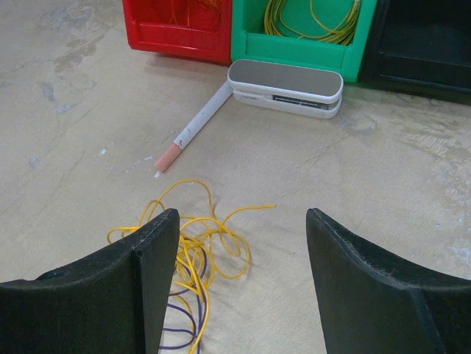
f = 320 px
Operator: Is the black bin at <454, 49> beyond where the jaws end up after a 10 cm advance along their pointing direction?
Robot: yep
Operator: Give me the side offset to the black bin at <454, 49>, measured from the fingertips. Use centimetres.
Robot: right by 20.4
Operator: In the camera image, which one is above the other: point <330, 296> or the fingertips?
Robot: the fingertips
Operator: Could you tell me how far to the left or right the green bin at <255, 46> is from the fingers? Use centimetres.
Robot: right by 1.1
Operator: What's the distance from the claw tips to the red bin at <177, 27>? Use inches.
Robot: 9.8
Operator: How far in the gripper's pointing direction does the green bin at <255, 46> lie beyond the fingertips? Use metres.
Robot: 0.203
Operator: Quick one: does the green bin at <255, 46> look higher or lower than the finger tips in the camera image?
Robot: higher
